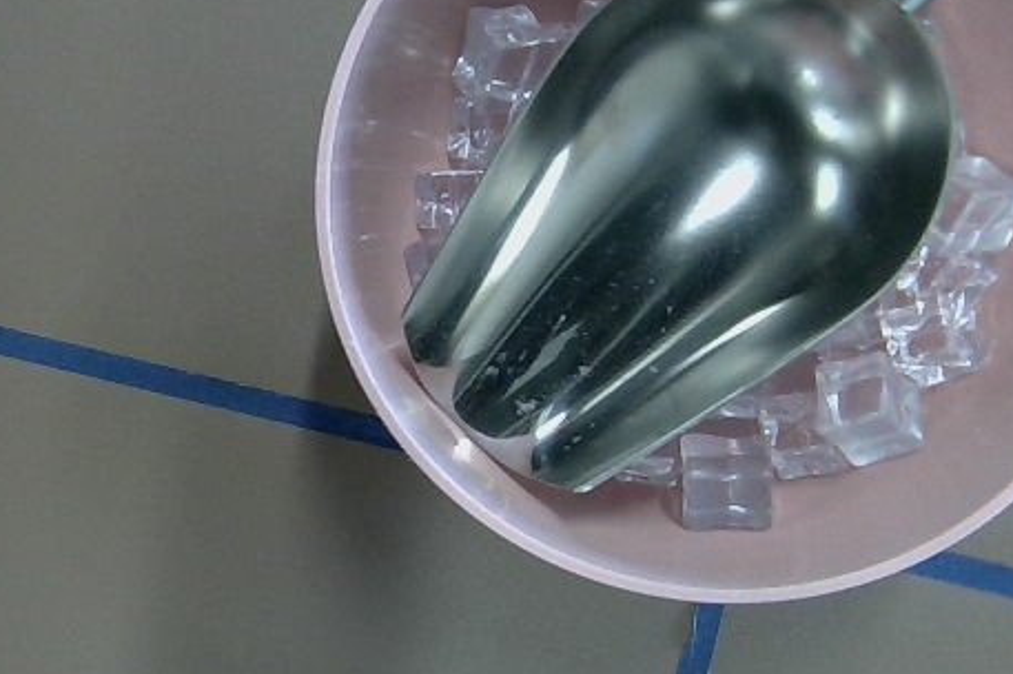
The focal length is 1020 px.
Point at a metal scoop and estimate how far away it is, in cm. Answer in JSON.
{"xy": [721, 171], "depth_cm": 25.4}
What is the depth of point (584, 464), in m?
0.279
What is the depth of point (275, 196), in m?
0.355
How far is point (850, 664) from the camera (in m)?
0.338
